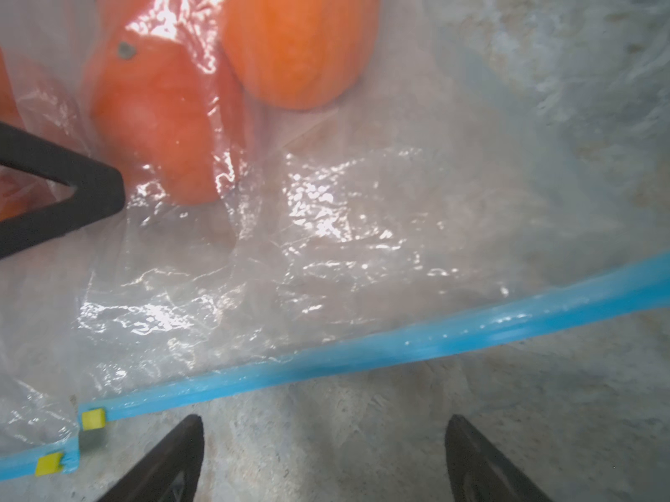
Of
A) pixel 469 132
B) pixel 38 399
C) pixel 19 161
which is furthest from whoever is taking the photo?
pixel 38 399

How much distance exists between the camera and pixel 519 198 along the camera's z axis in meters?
0.12

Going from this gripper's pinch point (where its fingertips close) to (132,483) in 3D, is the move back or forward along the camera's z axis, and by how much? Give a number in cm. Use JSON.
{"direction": "back", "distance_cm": 3.2}

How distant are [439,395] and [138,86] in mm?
159

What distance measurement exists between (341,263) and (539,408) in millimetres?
90

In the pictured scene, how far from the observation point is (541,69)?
13.6cm

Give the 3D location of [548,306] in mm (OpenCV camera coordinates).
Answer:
(80, 20, 108)

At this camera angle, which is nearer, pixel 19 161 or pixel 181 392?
pixel 19 161

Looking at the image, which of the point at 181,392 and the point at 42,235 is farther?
the point at 181,392

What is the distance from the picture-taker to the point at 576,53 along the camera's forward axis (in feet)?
0.44

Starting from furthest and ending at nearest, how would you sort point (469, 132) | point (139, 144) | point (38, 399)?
point (38, 399) → point (469, 132) → point (139, 144)

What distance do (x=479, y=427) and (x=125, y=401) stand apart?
0.18 meters

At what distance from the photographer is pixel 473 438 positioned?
0.259 feet

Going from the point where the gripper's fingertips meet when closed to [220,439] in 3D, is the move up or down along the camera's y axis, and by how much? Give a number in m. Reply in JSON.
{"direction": "down", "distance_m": 0.032}

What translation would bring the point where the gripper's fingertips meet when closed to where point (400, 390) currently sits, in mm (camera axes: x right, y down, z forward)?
(29, 0, 21)

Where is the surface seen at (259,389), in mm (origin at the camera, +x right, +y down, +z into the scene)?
(-37, 63, 133)

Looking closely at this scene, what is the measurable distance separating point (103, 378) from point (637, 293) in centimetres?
26.1

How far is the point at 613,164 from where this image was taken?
0.380 ft

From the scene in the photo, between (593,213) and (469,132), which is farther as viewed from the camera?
(469,132)

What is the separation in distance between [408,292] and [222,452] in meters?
0.11

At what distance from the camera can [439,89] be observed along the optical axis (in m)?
0.15

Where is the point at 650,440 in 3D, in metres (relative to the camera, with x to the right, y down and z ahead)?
(0.099, 0.056, 0.090)

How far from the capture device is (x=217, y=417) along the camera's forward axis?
0.446 ft

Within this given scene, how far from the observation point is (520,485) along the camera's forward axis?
0.207ft

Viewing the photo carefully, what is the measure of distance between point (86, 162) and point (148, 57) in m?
0.04

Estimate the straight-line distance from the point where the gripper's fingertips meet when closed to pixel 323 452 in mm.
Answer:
35

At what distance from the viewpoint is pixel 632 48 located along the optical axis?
12.7 cm
